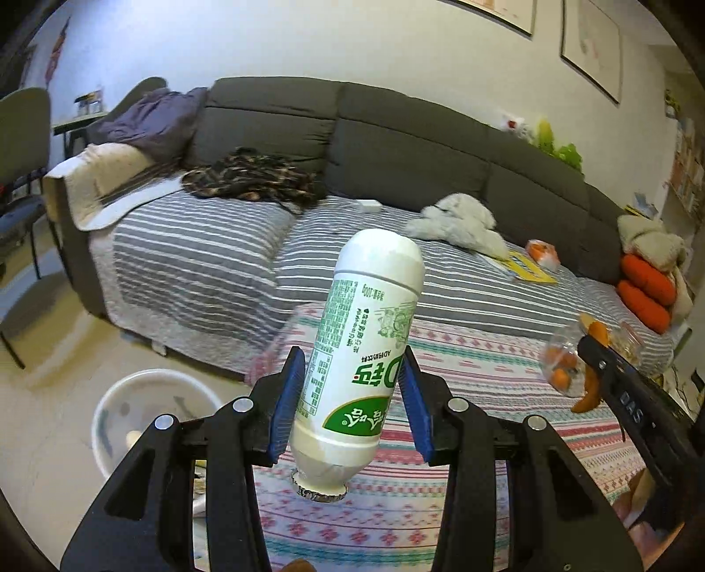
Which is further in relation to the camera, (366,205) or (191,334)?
(366,205)

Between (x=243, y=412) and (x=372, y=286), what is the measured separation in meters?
0.055

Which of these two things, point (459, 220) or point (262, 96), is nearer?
point (459, 220)

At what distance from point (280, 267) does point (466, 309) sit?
14.08 inches

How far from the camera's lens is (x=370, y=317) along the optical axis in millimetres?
81

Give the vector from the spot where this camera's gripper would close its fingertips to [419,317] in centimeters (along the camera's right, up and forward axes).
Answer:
(12.1, -1.8, 35.0)

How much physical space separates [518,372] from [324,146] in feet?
2.855

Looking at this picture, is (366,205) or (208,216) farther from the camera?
(366,205)

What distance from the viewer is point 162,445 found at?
0.165ft

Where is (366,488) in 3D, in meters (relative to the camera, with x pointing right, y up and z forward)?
(0.014, -0.202, 0.220)

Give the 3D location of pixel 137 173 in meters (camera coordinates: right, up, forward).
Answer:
(-0.670, 0.360, 0.592)

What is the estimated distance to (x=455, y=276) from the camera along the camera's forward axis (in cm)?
51.8

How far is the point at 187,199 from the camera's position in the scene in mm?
575

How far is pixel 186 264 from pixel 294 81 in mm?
840

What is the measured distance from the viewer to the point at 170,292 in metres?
0.486

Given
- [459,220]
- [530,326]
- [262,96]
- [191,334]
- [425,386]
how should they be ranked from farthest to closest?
[262,96] → [459,220] → [191,334] → [530,326] → [425,386]

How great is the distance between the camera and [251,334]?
51.6 centimetres

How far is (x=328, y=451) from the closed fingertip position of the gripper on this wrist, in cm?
5.7

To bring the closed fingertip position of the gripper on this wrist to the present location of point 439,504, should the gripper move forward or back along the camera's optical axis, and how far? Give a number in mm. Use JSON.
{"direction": "forward", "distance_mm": 79}

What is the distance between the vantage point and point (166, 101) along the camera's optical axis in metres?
0.666

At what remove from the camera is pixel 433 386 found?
0.079 m

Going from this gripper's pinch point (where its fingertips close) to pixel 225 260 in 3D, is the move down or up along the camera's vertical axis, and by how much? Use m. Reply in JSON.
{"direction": "up", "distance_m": 0.086}

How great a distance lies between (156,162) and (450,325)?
0.986 meters

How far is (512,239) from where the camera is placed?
900mm

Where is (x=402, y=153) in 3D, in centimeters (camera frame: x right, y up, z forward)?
(17.2, 46.4, 84.4)

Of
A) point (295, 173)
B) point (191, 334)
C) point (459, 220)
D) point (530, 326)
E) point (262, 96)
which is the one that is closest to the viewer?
point (530, 326)

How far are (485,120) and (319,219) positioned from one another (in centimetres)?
90.1
